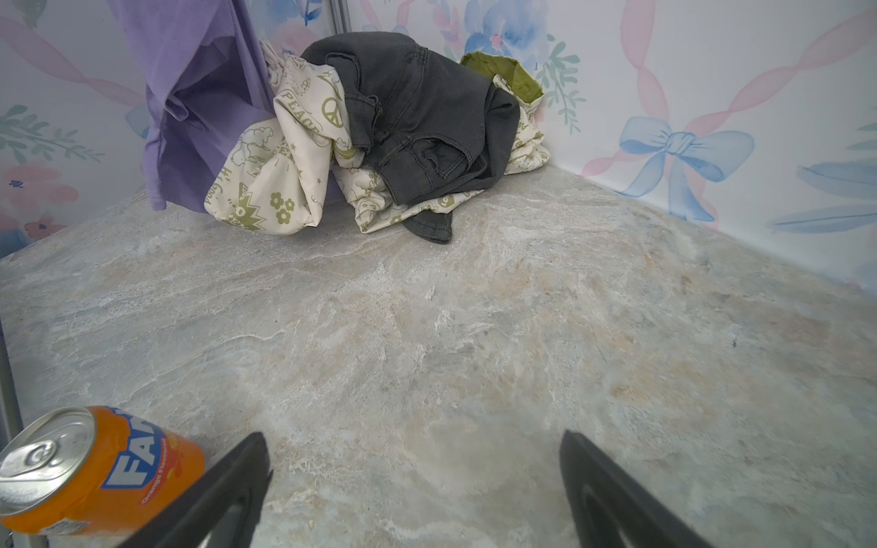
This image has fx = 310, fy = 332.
(1) How far left or right, up or down, and forward or back must the fingertips move to reach the cloth at (193,46) (centimeters)? Use a full sentence.
Solution: I can touch the cloth at (193,46) with my fingertips by moving 20.0 centimetres to the left, 13.4 centimetres up and 27.8 centimetres forward.
